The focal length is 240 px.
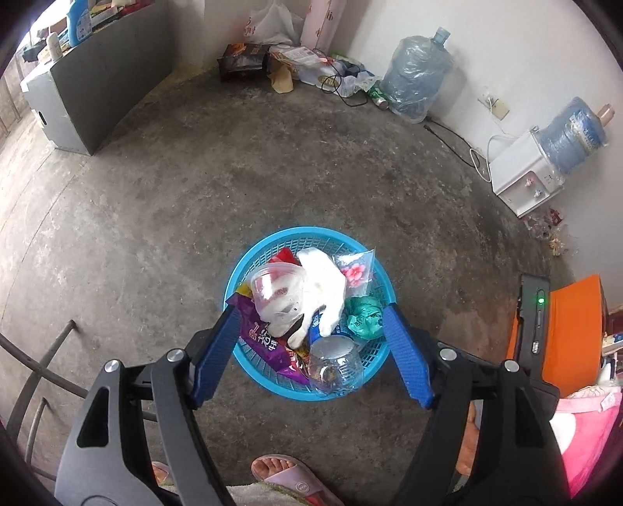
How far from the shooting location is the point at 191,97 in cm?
70.0

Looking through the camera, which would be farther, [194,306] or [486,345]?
[486,345]

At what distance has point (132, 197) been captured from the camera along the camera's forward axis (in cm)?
51.6

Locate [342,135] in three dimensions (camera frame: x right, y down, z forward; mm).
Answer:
(105, -398, 777)

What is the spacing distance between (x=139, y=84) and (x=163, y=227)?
2.222 feet

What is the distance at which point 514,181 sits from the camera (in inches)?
32.45

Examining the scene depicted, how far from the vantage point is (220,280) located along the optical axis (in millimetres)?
509

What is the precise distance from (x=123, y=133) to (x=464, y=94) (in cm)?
152.9

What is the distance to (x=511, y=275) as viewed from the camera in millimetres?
771

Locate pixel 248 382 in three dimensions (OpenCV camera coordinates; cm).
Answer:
(-14.0, 29.0, 44.3)

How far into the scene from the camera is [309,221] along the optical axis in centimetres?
61.5

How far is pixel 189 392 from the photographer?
6.0cm

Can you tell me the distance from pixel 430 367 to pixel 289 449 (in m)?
0.54

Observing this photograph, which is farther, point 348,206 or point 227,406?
point 348,206

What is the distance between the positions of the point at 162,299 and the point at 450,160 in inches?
47.30

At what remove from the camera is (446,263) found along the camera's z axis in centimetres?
68.4

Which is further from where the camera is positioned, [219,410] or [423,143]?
[423,143]
